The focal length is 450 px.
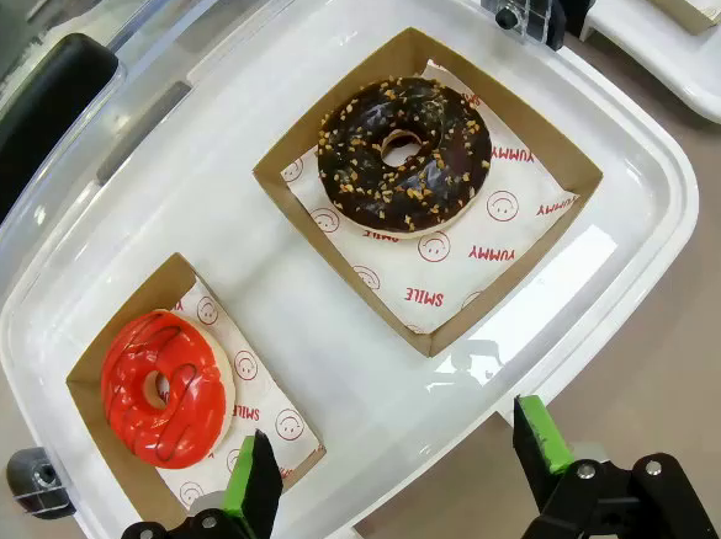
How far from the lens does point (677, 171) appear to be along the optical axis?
203mm

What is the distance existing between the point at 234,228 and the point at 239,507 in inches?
7.64

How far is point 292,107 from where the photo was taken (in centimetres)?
27.4

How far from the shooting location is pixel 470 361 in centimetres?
22.8

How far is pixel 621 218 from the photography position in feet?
0.715

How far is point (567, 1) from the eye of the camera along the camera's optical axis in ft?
0.593

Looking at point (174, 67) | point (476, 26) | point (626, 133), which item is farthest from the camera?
point (174, 67)

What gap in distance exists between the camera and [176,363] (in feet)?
0.750

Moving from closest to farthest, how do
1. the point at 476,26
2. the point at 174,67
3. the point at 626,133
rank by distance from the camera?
1. the point at 626,133
2. the point at 476,26
3. the point at 174,67

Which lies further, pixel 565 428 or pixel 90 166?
pixel 90 166

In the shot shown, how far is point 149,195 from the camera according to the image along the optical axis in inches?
11.29

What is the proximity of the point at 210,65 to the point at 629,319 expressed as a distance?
314 millimetres

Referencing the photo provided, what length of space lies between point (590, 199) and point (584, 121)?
4.6 cm

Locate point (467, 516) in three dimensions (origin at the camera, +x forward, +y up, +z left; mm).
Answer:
(221, -139, -62)

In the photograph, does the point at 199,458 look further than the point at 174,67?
No

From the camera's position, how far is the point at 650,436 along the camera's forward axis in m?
0.207

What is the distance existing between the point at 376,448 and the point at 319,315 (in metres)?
0.081

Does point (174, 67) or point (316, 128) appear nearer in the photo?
point (316, 128)

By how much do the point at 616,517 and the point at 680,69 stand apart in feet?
0.915

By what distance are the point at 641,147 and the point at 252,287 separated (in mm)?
241

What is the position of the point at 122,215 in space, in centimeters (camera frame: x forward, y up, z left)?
(29.0, 3.9, 17.1)

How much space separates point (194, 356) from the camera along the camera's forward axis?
22.9 cm

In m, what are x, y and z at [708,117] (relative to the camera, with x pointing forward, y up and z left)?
(0.205, 0.095, -0.216)
